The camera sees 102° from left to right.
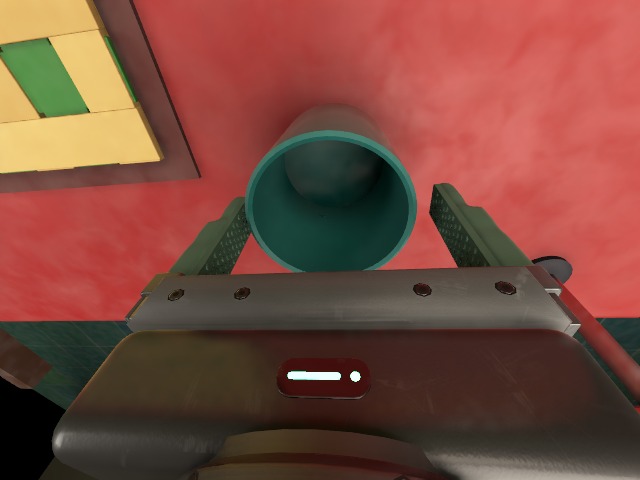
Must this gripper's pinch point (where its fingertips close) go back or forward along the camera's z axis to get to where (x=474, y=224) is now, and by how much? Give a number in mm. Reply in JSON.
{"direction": "back", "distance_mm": 50}

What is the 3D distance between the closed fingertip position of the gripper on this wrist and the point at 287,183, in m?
0.065

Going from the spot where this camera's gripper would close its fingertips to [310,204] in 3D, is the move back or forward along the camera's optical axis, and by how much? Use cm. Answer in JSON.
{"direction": "forward", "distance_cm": 6.1}

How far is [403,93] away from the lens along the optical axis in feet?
0.586

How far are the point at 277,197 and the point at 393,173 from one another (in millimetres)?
80

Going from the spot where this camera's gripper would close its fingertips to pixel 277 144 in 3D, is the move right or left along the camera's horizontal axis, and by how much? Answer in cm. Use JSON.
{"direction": "left", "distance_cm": 3.1}

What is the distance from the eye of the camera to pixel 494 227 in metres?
0.109

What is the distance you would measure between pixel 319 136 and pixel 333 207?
0.387 feet

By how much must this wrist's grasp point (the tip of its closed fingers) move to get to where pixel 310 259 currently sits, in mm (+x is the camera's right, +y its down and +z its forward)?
(-18, 35, 9)

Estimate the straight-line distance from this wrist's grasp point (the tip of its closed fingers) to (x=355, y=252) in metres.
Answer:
0.035

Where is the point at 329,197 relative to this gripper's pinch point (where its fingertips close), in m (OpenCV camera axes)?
(-0.003, -0.014, 0.061)

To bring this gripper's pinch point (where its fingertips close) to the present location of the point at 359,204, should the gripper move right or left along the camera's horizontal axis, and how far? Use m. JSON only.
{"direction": "right", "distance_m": 0.022}

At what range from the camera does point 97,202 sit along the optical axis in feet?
0.820

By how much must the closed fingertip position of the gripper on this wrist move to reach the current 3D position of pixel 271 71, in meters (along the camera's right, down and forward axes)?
(-0.044, -0.093, 0.014)

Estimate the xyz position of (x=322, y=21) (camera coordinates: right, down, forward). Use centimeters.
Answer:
(0.2, -13.4, 15.9)

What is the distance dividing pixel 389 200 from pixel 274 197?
7.8 centimetres

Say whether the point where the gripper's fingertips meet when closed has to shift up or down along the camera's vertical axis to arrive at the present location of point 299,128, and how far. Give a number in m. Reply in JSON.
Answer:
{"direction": "up", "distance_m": 0.033}

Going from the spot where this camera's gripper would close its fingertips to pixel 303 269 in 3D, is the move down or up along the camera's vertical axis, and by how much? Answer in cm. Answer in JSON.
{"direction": "down", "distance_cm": 4.1}

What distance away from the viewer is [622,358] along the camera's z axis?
18.4 cm

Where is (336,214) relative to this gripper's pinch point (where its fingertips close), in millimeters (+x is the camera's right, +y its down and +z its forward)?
(3, 1, 56)
